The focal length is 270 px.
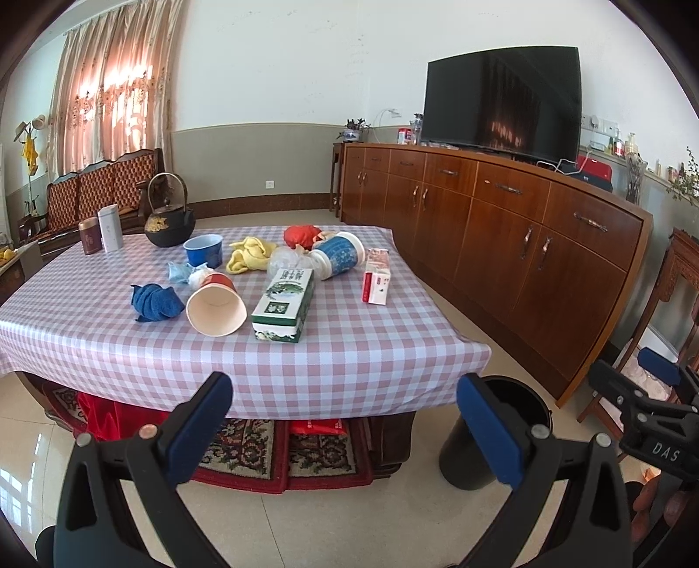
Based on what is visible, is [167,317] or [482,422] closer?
[482,422]

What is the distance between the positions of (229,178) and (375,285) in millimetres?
2647

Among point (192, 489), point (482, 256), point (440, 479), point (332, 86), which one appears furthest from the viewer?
point (332, 86)

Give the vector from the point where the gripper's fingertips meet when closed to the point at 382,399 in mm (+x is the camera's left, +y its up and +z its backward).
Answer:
(-57, -105, -216)

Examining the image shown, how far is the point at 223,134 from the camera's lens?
83.64 inches

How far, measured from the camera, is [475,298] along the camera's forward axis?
1.141 m

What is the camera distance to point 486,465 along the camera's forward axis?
417mm

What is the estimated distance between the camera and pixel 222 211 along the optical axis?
8.353 ft

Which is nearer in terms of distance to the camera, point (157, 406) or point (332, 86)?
point (157, 406)

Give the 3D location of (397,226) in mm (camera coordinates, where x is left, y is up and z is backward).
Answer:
(-365, 460, -1663)

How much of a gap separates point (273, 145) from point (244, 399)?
2.731m

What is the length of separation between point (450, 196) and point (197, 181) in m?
2.406

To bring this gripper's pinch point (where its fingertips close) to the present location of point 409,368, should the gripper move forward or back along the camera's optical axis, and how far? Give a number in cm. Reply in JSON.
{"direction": "forward", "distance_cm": 18.9}

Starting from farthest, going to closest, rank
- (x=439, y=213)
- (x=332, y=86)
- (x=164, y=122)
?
(x=332, y=86) → (x=164, y=122) → (x=439, y=213)

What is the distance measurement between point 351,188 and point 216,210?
144.9 centimetres

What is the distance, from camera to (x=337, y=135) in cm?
251.3

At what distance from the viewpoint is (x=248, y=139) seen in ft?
7.377

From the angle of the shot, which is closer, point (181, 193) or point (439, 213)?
point (439, 213)

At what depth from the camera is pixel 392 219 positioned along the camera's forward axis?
170.9 centimetres

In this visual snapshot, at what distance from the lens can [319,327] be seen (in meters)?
0.343

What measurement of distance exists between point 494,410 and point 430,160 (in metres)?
1.480

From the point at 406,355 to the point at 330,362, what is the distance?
0.092m

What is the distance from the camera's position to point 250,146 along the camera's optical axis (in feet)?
7.516

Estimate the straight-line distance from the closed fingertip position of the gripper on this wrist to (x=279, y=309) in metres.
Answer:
0.193

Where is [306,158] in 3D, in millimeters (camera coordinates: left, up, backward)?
(373, 1484, -2561)

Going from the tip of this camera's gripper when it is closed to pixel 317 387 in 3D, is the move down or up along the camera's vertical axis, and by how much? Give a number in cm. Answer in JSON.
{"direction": "down", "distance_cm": 7.5}

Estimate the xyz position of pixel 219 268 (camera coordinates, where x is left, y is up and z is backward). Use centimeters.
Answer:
(24.1, 5.9, -48.7)
